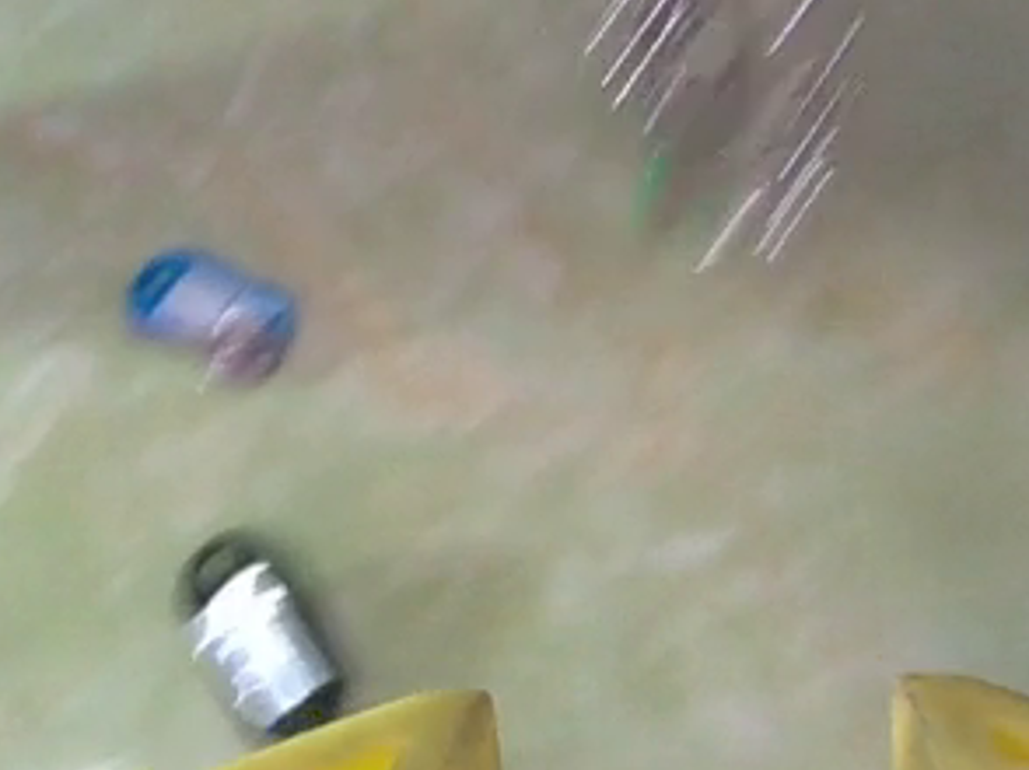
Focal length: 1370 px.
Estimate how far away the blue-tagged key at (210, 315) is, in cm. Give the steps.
Physical span ≈ 2.2 cm
Opposite edges: (195, 346), (234, 268)
Apparent span = √((234 − 195)² + (346 − 268)²) = 87 px
Depth = focal length × physical span ÷ apparent span = 1370 × 2.2 ÷ 87 = 34.6 cm
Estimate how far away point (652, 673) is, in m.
0.282
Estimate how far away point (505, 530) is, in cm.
30.3
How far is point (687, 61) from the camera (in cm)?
36.9
